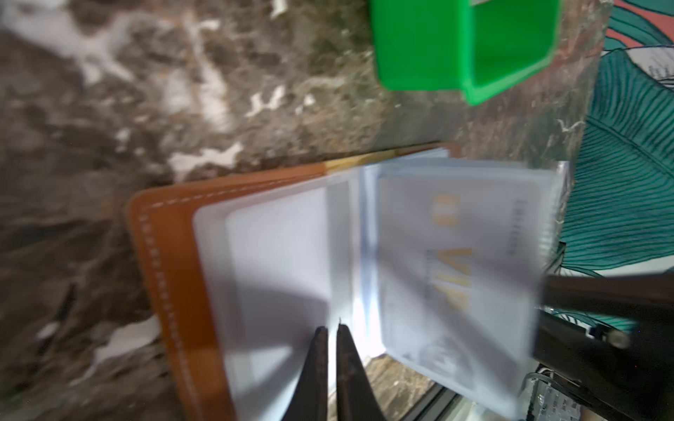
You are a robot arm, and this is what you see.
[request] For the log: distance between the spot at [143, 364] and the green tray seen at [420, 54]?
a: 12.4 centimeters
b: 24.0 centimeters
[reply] a
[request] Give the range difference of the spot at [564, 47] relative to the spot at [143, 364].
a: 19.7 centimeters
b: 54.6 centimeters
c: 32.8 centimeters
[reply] a
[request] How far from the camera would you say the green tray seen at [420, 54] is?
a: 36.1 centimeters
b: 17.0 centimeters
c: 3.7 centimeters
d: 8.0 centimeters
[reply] d
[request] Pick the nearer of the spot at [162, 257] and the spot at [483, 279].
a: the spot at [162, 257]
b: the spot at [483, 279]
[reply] a
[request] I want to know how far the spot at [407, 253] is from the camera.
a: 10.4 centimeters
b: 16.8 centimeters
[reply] a
